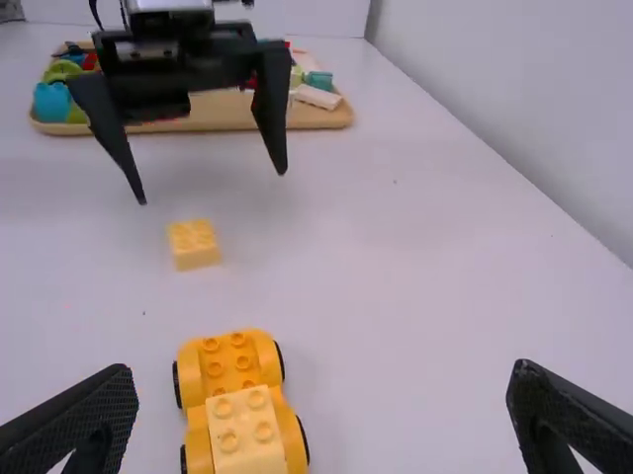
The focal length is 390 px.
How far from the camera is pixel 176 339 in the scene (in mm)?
254

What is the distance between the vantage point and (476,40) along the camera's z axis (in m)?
0.565

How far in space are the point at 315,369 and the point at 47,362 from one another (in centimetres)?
16.2

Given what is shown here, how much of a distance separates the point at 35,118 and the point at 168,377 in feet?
1.128

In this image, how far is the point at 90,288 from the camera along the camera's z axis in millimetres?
274

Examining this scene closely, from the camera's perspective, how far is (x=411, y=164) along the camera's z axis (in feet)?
1.520

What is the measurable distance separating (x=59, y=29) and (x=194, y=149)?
445 millimetres

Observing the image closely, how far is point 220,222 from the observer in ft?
1.124

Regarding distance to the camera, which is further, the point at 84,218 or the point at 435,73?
the point at 435,73

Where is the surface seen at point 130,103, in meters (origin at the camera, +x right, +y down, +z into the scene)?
(-0.130, -0.096, 0.266)

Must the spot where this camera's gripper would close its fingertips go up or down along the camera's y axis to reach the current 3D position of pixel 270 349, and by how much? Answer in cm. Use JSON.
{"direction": "down", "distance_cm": 2.7}

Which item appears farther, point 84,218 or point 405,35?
point 405,35

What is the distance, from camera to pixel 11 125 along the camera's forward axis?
413mm

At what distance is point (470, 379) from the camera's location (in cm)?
26.2

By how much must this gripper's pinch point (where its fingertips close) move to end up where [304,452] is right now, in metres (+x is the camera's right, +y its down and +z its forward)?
(-0.007, 0.069, 0.095)

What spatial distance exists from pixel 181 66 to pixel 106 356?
193 mm

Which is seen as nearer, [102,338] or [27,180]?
[102,338]

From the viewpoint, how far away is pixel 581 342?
299mm

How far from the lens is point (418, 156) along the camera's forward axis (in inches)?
18.90

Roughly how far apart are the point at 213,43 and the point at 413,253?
0.229 m

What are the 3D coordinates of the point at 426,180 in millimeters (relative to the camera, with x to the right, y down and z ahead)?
(124, -70, 441)

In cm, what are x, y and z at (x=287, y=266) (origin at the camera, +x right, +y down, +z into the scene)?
(-2.5, 2.0, 31.5)

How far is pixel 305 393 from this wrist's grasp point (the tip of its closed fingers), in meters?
0.156

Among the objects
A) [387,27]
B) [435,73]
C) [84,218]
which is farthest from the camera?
[387,27]

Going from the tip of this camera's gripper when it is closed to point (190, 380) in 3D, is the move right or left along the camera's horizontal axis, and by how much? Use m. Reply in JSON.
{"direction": "left", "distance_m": 0.068}

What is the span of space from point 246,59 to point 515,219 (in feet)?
1.031

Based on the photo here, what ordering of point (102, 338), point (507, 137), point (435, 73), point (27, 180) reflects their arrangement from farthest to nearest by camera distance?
point (435, 73) → point (507, 137) → point (27, 180) → point (102, 338)
